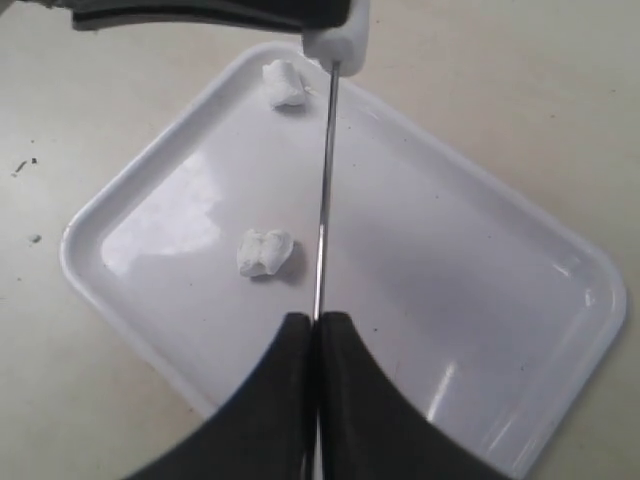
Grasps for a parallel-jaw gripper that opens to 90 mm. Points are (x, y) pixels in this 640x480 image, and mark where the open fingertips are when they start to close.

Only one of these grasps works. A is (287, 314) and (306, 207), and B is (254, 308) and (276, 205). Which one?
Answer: B

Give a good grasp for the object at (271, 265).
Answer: [[258, 290], [267, 218]]

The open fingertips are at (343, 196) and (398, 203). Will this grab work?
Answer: No

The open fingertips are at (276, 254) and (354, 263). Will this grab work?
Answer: No

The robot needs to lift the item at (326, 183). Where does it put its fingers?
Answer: [[299, 214], [349, 218]]

